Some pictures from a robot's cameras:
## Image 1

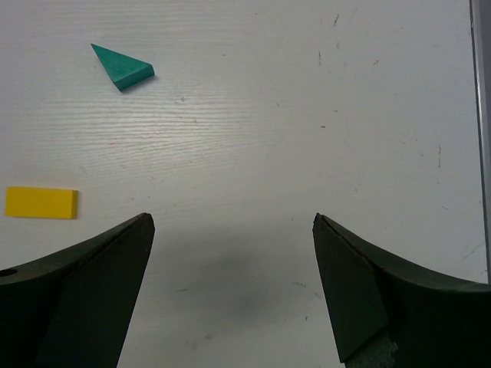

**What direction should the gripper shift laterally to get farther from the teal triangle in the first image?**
right

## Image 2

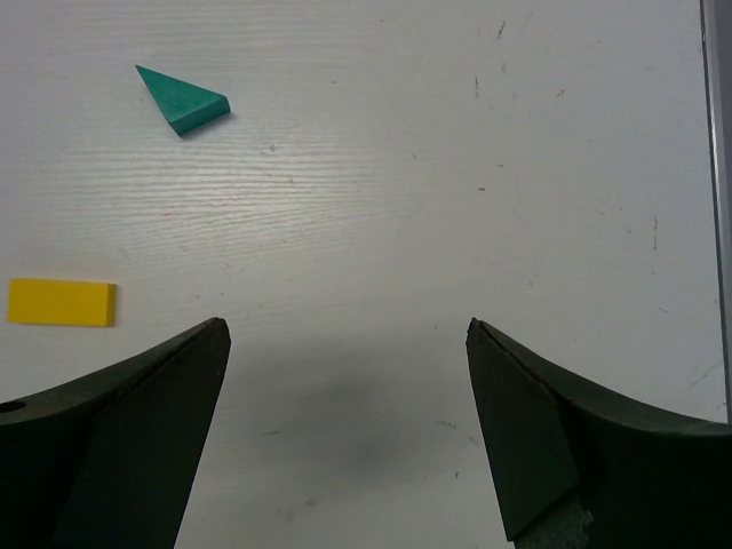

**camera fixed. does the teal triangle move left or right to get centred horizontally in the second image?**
right

